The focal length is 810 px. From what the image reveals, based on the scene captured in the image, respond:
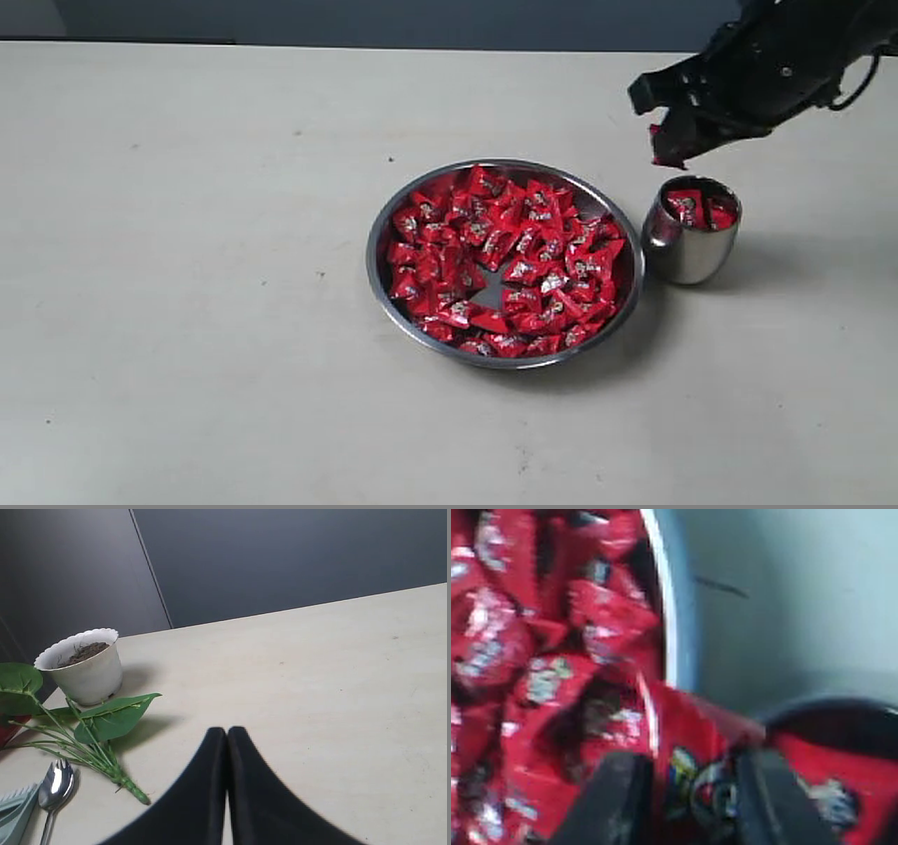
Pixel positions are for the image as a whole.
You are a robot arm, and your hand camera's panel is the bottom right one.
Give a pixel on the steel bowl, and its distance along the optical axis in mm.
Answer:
(675, 584), 212 mm

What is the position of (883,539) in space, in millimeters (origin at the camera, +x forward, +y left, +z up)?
(237, -62, 41)

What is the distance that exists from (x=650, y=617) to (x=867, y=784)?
86mm

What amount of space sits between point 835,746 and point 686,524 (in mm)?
103

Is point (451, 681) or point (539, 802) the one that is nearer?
point (539, 802)

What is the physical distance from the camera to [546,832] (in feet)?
0.773

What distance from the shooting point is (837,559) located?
241 millimetres

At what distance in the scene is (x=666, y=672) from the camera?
0.219 metres

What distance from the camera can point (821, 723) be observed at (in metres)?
0.174

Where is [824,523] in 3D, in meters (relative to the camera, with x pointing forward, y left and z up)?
(0.241, -0.045, 0.046)

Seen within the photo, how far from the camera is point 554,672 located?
0.763ft

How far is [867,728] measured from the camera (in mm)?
173

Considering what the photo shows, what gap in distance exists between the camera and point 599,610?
0.231 m

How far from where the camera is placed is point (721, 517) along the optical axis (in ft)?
0.811

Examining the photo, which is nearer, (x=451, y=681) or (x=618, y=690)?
(x=618, y=690)

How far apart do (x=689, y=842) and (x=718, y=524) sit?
5.97 inches

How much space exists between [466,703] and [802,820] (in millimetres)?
174
